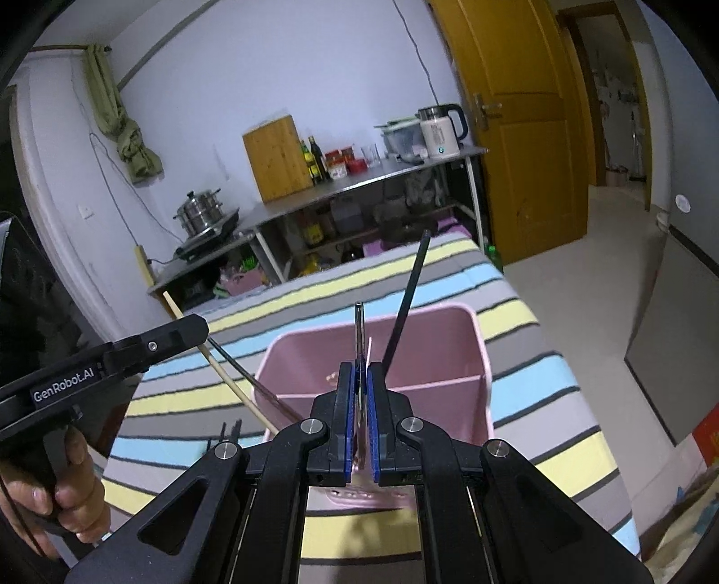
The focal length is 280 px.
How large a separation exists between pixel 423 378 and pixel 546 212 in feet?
5.386

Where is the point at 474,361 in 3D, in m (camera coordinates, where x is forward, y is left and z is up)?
(0.156, -0.071, -0.037)

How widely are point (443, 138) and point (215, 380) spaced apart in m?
1.166

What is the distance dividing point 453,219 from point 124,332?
1.820 meters

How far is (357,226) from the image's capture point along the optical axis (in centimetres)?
150.8

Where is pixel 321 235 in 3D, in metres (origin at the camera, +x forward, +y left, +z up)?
(1.520, 0.198, 0.369)

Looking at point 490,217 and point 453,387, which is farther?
point 490,217

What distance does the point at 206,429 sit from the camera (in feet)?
1.080

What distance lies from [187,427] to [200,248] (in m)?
1.080

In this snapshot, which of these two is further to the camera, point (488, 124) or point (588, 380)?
point (488, 124)

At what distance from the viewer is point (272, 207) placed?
128.1 cm

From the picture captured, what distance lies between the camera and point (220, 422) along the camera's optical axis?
0.334 m

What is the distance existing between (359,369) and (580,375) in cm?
117.4

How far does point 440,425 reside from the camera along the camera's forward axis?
0.568 feet

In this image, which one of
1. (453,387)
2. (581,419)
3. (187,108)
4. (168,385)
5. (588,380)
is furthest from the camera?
(187,108)

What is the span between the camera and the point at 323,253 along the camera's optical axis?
163.3 centimetres

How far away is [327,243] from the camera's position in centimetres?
152.8

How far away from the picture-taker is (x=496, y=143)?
3.498 feet

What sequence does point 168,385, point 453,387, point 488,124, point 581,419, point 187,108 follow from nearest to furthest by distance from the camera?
1. point 453,387
2. point 581,419
3. point 168,385
4. point 488,124
5. point 187,108

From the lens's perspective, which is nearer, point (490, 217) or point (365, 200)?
point (490, 217)

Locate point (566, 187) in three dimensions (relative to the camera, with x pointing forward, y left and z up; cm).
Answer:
(121.2, -126.6, 68.9)

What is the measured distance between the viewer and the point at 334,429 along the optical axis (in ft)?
0.257

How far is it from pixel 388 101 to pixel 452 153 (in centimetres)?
57.1
